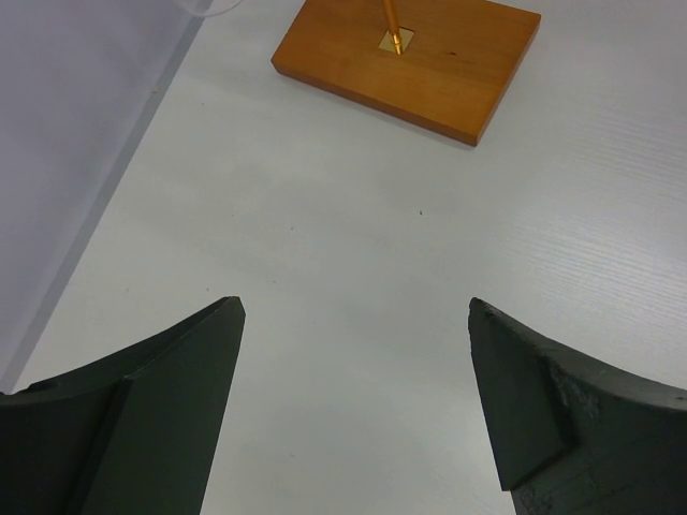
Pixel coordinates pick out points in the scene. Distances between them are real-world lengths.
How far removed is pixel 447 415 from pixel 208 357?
0.796ft

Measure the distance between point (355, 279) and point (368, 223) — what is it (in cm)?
4.9

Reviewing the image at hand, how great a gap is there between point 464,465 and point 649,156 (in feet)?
0.89

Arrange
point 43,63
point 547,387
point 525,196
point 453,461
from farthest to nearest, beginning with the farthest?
point 43,63 > point 525,196 > point 453,461 > point 547,387

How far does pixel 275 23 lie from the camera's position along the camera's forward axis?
1.419 ft

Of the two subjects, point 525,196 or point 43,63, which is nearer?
point 525,196

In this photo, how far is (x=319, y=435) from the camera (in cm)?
33.2

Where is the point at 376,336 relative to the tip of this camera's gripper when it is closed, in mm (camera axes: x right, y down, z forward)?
(21, 44, 189)

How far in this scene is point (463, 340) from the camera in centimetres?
32.1

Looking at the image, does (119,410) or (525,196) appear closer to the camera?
(119,410)

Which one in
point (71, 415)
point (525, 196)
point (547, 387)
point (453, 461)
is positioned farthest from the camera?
point (525, 196)

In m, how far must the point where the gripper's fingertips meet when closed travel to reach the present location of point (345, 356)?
0.20

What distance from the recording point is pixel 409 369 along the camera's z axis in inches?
12.84

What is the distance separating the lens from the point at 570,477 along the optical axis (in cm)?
7.7

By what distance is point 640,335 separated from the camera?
0.29 metres

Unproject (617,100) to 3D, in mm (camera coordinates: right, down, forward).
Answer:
(215, -127, 332)

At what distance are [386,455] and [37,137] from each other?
421mm

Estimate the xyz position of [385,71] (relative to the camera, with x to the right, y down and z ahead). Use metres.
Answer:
(0.032, -0.164, 0.366)

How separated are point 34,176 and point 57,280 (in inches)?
4.33

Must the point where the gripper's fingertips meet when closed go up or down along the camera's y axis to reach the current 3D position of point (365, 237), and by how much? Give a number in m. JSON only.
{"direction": "up", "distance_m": 0.037}

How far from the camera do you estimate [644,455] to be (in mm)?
57

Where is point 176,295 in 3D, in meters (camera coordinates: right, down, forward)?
(-0.161, 0.035, 0.391)

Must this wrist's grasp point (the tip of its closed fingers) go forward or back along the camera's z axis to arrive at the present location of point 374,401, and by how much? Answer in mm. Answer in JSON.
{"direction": "forward", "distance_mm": 178}

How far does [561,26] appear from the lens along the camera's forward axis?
1.170 feet

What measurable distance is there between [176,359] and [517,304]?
278mm

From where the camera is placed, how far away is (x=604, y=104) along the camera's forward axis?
33.4 cm

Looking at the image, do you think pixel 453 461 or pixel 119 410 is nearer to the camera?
pixel 119 410
